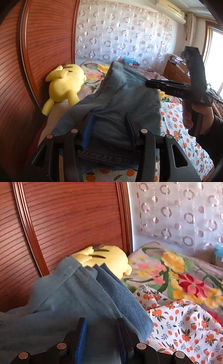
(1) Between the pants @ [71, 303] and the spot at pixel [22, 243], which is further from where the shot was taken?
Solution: the spot at pixel [22, 243]
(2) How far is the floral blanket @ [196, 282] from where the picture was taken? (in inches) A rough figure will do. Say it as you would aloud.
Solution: twenty-eight inches
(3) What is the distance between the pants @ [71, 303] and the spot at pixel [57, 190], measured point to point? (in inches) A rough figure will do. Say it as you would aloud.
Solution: twenty-five inches
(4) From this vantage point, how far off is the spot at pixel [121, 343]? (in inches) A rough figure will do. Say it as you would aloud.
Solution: three inches
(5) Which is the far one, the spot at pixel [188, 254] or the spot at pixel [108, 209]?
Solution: the spot at pixel [188, 254]
